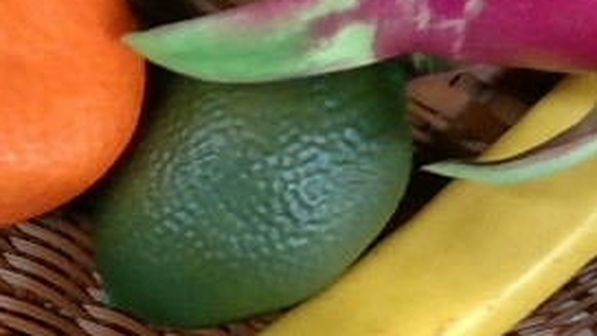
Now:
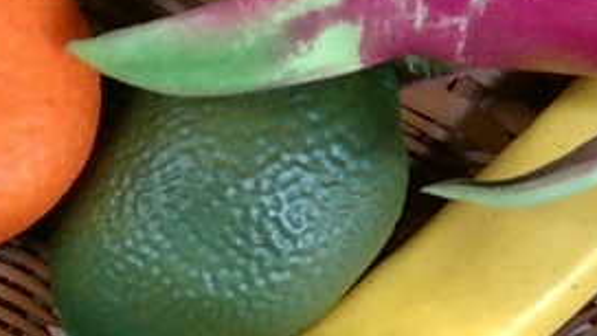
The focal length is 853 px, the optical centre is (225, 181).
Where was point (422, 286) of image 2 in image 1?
[422, 257]
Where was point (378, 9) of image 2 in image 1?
[388, 12]
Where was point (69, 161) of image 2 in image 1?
[117, 137]
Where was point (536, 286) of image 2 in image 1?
[522, 259]
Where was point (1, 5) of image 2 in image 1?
[65, 1]
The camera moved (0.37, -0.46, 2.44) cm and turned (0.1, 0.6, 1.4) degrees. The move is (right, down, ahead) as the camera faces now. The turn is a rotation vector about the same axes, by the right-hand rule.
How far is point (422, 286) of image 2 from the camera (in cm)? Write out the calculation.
Same point in image 1: (422, 257)
Lens distortion: small
With the camera's turn undone = (422, 257) rotated by (-0.1, -0.6, -1.4) degrees = (414, 254)
Disparity in y = 254 - 286 = -32 px
Pixels from centre = 254 - 181 = 73 px
Depth = (focal length * move down - pixels from centre * move ahead) / disparity = (853 * (-0.46) - 73 * 2.44) / (-32) = (-392.38 - 178.12) / (-32) = -570.5 / (-32) = 17.8 cm
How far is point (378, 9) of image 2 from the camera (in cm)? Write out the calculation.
Same point in image 1: (388, 12)
Lens distortion: small
With the camera's turn undone = (388, 12) rotated by (-0.1, -0.6, -1.4) degrees = (375, 10)
Disparity in x = 375 - 378 = -3 px, too small to triangulate
Depth: about 12.7 cm
